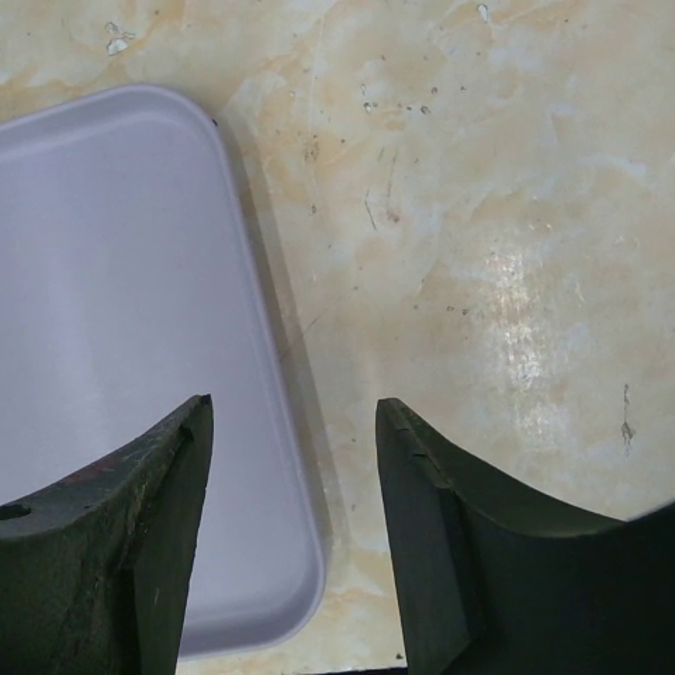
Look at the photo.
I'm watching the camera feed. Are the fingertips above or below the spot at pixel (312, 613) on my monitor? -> above
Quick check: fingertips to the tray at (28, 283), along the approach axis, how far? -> about 0.081 meters
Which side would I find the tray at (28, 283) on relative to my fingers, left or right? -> left
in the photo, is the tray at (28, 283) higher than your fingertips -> yes
